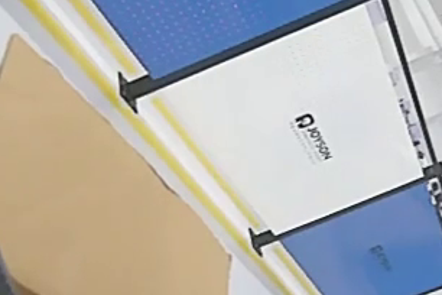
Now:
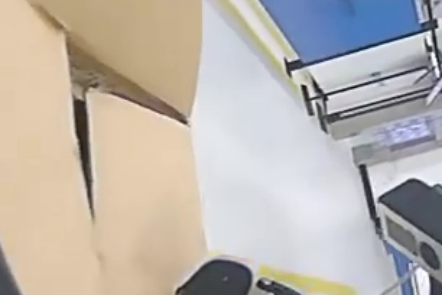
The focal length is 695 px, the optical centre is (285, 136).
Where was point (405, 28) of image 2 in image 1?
out of view
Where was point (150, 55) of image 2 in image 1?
out of view
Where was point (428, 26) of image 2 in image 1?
out of view
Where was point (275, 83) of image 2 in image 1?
out of view
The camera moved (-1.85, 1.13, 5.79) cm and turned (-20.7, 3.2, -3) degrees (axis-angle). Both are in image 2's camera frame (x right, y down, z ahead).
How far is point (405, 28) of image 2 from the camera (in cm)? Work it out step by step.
Same point in image 1: out of view, so can't triangulate
Depth ≈ 458.0 cm
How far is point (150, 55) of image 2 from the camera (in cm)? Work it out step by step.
Same point in image 1: out of view, so can't triangulate
Depth ≈ 45.3 cm
